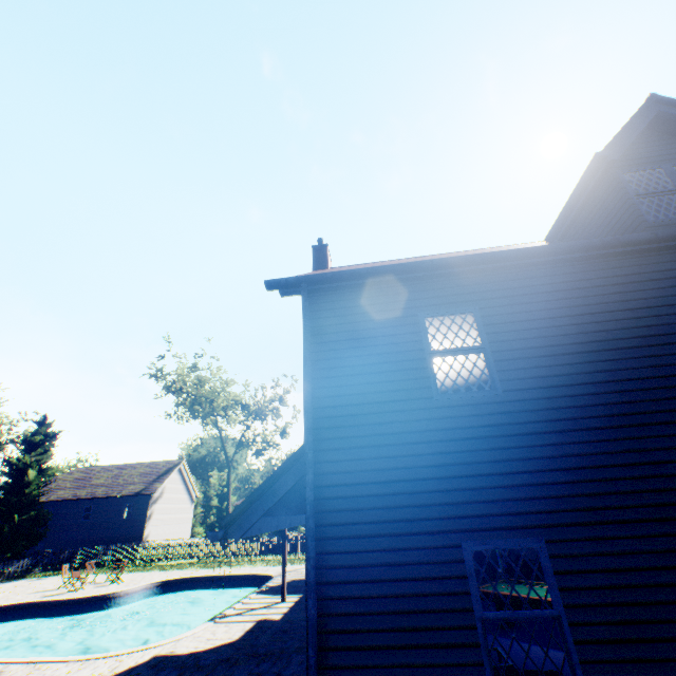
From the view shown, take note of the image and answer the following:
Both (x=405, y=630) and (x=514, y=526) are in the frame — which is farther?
(x=514, y=526)

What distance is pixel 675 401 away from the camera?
15.9ft

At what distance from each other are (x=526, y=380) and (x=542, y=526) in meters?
2.00

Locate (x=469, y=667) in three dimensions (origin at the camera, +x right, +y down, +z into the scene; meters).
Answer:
(1.52, 3.80, 3.90)

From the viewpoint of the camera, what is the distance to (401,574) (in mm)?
4371

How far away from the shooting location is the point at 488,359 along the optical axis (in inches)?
216

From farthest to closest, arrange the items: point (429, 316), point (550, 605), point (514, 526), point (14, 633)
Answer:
point (14, 633) > point (550, 605) > point (429, 316) > point (514, 526)

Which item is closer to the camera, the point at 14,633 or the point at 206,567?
the point at 14,633

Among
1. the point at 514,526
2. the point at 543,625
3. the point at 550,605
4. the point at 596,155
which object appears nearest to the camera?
the point at 514,526

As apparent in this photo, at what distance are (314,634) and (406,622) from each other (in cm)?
113

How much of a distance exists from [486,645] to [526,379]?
3.45 metres

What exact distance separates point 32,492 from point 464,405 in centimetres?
3802

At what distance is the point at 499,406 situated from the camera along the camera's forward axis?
514 centimetres

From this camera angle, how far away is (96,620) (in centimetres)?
1600

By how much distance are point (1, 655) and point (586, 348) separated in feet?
82.2

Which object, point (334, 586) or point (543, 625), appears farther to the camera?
point (543, 625)

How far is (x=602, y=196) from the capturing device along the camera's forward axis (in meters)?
7.46

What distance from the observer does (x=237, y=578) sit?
64.3ft

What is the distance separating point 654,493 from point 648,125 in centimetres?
790

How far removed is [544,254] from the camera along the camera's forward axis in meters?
5.80

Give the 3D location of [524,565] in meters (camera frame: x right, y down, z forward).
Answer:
(6.74, 8.23, 12.22)

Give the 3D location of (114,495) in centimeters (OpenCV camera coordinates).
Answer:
(-2623, 1854, 3969)

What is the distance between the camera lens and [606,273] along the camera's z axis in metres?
5.89
